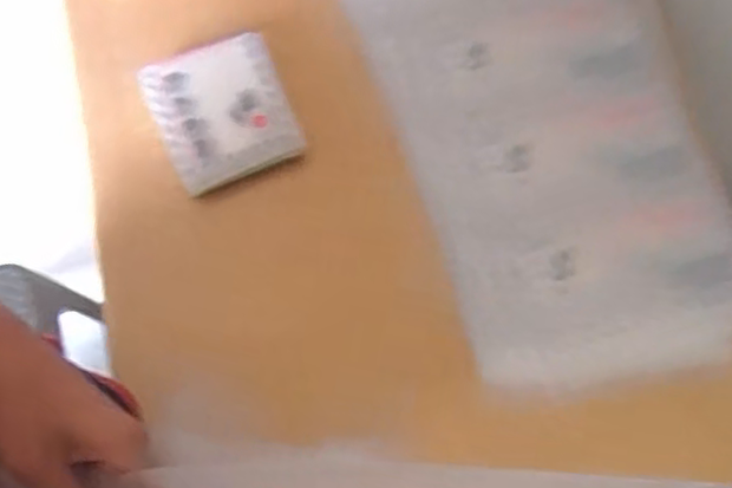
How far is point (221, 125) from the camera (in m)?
0.72
